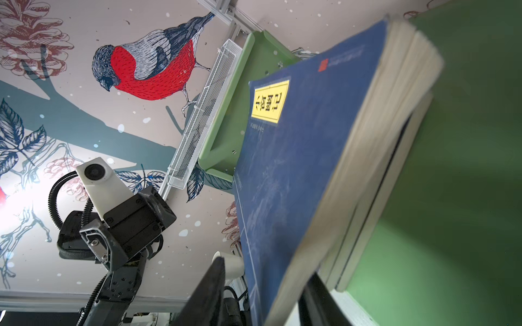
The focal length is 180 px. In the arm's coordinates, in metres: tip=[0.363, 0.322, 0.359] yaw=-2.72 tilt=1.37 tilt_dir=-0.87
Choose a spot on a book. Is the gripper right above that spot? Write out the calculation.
Book: at (332, 107)
Going straight down, the gripper lands at: (264, 266)
Offset right in the image ~ 0.069 m
Offset up in the image ~ 0.036 m
Image right, in the arm's axes = (cos(yaw), sin(yaw)) = (cos(-2.72), sin(-2.72)) = (-0.912, -0.409)
Image up, in the arm's axes = (-sin(yaw), cos(yaw)) = (0.409, -0.912)
Move = offset right * image right + offset up * image up = 0.069 * (-0.912, -0.409) + 0.036 * (0.409, -0.912) = (-0.048, -0.061) m
New position = tip + move = (0.363, 0.322) + (-0.048, -0.061) = (0.315, 0.261) m
Length of the move = sqrt((-0.048)**2 + (-0.061)**2) = 0.078 m
Lined up (within 0.02 m)? 0.078 >= 0.02, so no
